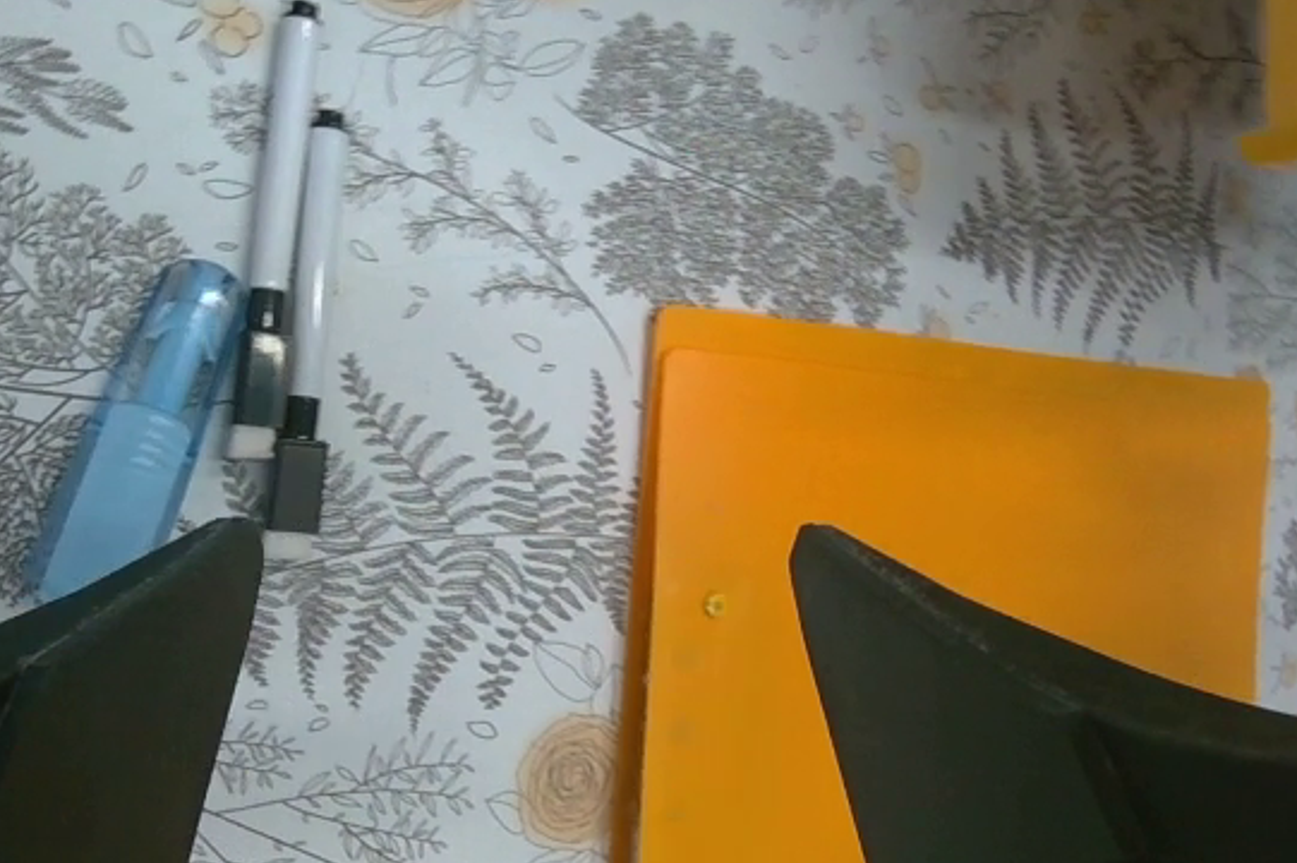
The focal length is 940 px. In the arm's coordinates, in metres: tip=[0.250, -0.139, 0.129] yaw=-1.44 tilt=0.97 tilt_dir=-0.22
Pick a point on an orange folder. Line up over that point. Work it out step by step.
Orange folder: at (1082, 495)
Spot straight below the gripper: (345, 504)
Error right in the image ≈ 0.279 m
Error up in the image ≈ -0.002 m
Image right, in the arm's axes = (cos(yaw), sin(yaw)) = (cos(-1.44), sin(-1.44)) = (0.130, -0.991)
Image up, in the arm's axes = (-sin(yaw), cos(yaw)) = (0.991, 0.130)
Move = error right × image right + error up × image up = 0.279 × (0.130, -0.991) + (-0.002) × (0.991, 0.130) = (0.034, -0.277) m
Target = tip + move = (0.250, -0.139) + (0.034, -0.277) = (0.284, -0.416) m
Distance to move = √(0.034² + (-0.277)²) = 0.279 m
Already lined up (within 0.02 m)? 0.279 ≥ 0.02, so no
